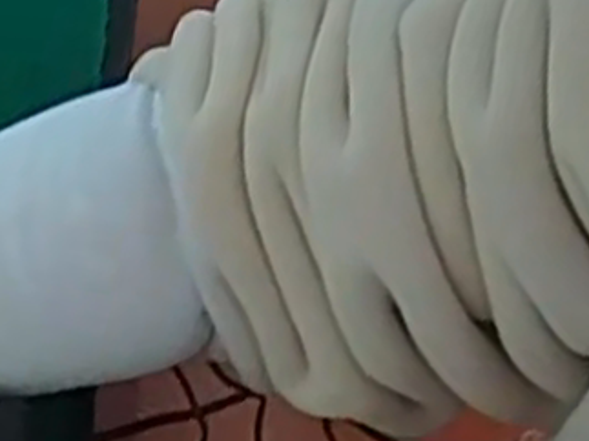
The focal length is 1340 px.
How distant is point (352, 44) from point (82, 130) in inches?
3.47

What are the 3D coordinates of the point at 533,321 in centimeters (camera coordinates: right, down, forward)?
(6.0, 2.5, 34.1)

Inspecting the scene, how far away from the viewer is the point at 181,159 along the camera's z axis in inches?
14.84

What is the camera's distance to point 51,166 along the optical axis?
0.388 metres

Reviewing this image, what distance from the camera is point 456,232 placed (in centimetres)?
34.5

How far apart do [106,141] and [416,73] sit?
3.99 inches

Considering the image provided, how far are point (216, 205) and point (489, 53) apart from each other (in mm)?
90

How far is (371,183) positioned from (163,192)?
7.5cm

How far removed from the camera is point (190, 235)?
376 mm

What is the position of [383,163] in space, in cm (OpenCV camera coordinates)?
(2.3, -1.5, 33.9)

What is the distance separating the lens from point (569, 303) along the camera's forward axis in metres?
0.331

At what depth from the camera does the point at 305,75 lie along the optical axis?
14.49 inches

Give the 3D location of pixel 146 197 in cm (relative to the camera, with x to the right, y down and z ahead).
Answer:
(-4.3, -0.7, 38.7)

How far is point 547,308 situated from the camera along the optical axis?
0.334m

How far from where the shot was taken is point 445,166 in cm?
34.0

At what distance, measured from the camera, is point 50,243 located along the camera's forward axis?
15.04 inches

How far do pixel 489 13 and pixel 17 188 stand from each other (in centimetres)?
14.5

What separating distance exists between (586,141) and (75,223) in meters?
0.151
